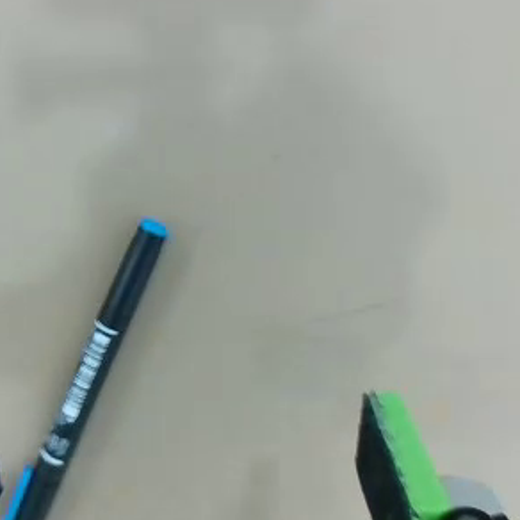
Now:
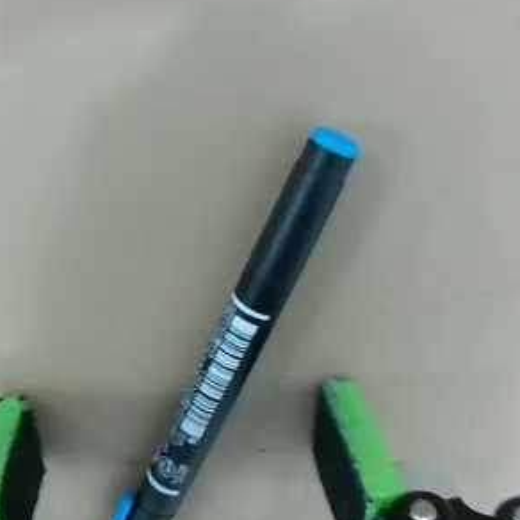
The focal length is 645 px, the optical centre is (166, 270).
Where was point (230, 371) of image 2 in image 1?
[94, 369]
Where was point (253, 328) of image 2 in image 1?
[107, 340]
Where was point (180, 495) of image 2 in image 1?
[64, 465]
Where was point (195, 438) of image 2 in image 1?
[72, 418]
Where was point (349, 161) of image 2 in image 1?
[162, 239]
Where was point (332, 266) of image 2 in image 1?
[161, 309]
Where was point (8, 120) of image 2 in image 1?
out of view
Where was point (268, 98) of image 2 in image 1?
[119, 202]
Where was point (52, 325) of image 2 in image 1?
out of view
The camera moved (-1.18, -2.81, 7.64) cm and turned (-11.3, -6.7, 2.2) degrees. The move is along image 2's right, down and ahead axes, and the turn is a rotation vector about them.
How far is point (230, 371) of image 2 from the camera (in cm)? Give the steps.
Match in image 1: (94, 369)
Lens distortion: small
Corrected for the turn = (94, 369) rotated by (11.3, 6.7, -2.2) degrees = (172, 242)
Parallax in y = 242 - 371 = -129 px
Pixels from centre = 242 - 270 = -28 px
Depth = (focal length * move down - pixels from centre * move ahead) / parallax = (645 * (-2.81) - (-28) * 7.64) / (-129) = (-1812.45 - (-213.92)) / (-129) = -1598.53 / (-129) = 12.4 cm
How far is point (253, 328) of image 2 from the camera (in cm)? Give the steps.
Match in image 1: (107, 340)
Lens distortion: small
Corrected for the turn = (107, 340) rotated by (11.3, 6.7, -2.2) degrees = (183, 213)
Parallax in y = 213 - 328 = -115 px
Pixels from centre = 213 - 270 = -57 px
Depth = (focal length * move down - pixels from centre * move ahead) / parallax = (645 * (-2.81) - (-57) * 7.64) / (-115) = (-1812.45 - (-435.48)) / (-115) = -1376.97 / (-115) = 12.0 cm
